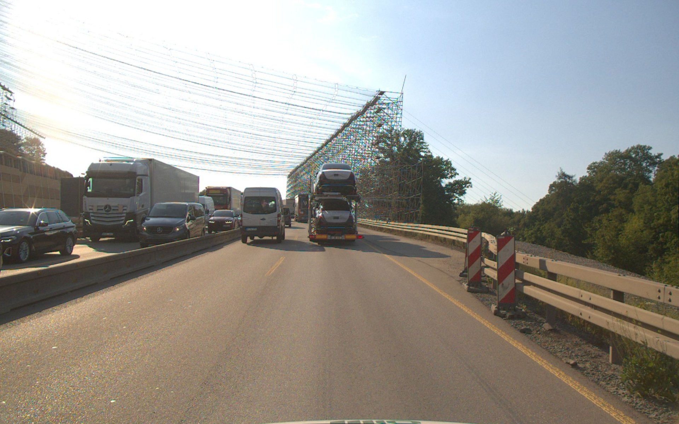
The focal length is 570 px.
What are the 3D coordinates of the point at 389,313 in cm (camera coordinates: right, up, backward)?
(69, -154, -879)

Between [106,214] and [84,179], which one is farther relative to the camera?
[84,179]

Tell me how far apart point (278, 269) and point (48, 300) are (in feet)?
21.0

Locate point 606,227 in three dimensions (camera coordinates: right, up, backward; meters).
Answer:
(35.45, -2.38, -77.52)

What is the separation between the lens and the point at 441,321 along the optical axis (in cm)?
826

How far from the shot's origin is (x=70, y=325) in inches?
304

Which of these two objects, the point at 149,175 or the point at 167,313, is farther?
the point at 149,175

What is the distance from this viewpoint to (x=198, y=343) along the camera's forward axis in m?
6.56

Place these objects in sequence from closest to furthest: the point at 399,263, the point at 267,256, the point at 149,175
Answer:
the point at 399,263 → the point at 267,256 → the point at 149,175

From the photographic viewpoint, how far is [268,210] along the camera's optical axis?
2682 centimetres

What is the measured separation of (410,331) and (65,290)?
6.54 meters

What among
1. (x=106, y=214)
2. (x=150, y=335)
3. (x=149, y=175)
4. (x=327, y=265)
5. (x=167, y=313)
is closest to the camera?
(x=150, y=335)

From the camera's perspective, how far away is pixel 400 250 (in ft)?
77.9

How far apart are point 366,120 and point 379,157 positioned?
9.62m

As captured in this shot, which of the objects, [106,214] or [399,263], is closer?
[399,263]

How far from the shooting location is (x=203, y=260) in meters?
18.0

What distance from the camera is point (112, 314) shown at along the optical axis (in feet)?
27.9

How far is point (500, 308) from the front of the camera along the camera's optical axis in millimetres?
8990

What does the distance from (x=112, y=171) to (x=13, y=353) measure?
22.2 metres

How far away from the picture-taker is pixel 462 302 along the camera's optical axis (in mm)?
9942

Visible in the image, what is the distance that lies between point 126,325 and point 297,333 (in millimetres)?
2312

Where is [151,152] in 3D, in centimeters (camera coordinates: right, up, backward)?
(-993, 272, -2927)

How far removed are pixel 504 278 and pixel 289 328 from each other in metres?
3.55
